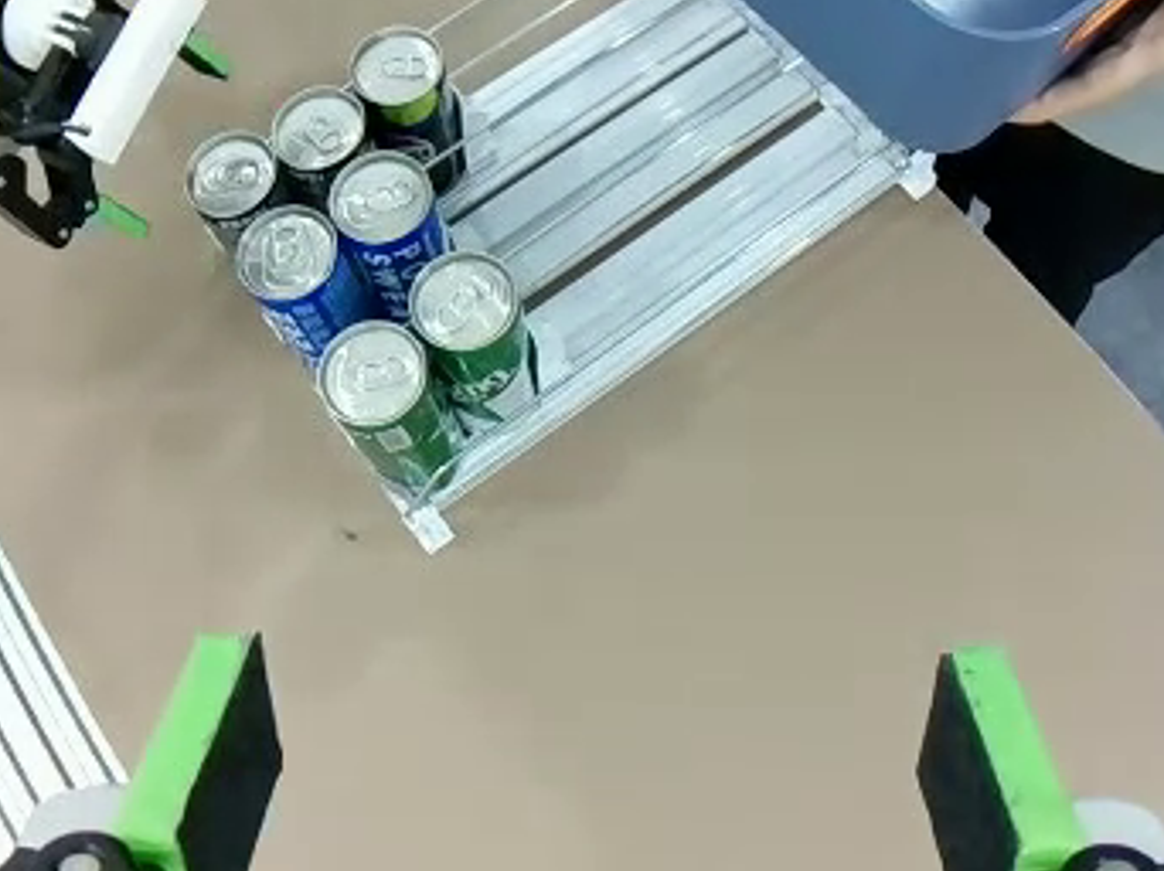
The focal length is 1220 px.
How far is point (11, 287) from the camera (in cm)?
75.1
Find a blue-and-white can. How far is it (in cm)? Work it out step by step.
Location: (291, 263)
Endpoints: (264, 305), (341, 254)
Apparent size = √((341 − 264)² + (305 − 254)²) = 92 px
Physical size ≈ 4.5 cm
Depth = focal length × physical size / apparent size = 1220 × 4.5 / 92 = 59.7 cm
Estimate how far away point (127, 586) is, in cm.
67.1
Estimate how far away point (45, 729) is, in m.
0.772
